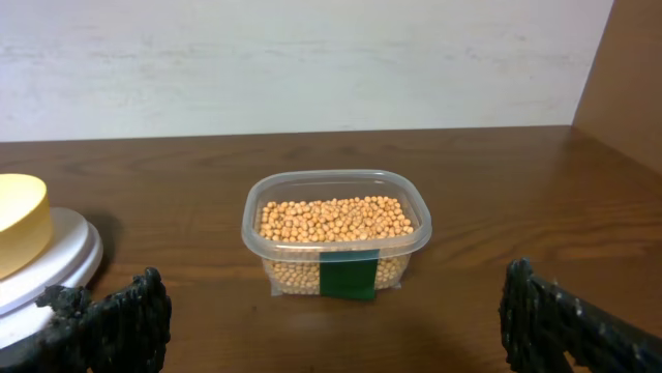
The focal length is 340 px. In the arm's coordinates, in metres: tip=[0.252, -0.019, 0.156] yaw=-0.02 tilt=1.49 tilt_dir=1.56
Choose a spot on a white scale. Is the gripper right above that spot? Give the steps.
White scale: pixel (65, 265)
Where the gripper would land: below the picture
Gap right in the picture ≈ -0.226 m
Gap up in the picture ≈ 0.146 m
Picture right, in the arm's axes = (cos(yaw), sin(yaw)) = (cos(-0.02), sin(-0.02)) = (1.000, -0.020)
Picture up, in the arm's axes = (-sin(yaw), cos(yaw)) = (0.020, 1.000)
Move = gap right * picture right + gap up * picture up = -0.226 * (1.000, -0.020) + 0.146 * (0.020, 1.000) = (-0.223, 0.151) m
Goal = tip + move = (0.252, -0.019) + (-0.223, 0.151) = (0.029, 0.132) m
Length of the move = sqrt((-0.223)^2 + 0.151^2) = 0.269 m
Lined up (within 0.02 m)? 0.269 >= 0.02, so no
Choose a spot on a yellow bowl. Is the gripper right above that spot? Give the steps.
Yellow bowl: pixel (26, 224)
Where the gripper would land: below the picture
Gap right in the picture ≈ -0.242 m
Gap up in the picture ≈ 0.147 m
Picture right, in the arm's axes = (cos(yaw), sin(yaw)) = (cos(-0.02), sin(-0.02)) = (1.000, -0.020)
Picture up, in the arm's axes = (-sin(yaw), cos(yaw)) = (0.020, 1.000)
Move = gap right * picture right + gap up * picture up = -0.242 * (1.000, -0.020) + 0.147 * (0.020, 1.000) = (-0.239, 0.152) m
Goal = tip + move = (0.252, -0.019) + (-0.239, 0.152) = (0.013, 0.133) m
Length of the move = sqrt((-0.239)^2 + 0.152^2) = 0.283 m
Lined up (within 0.02 m)? 0.283 >= 0.02, so no
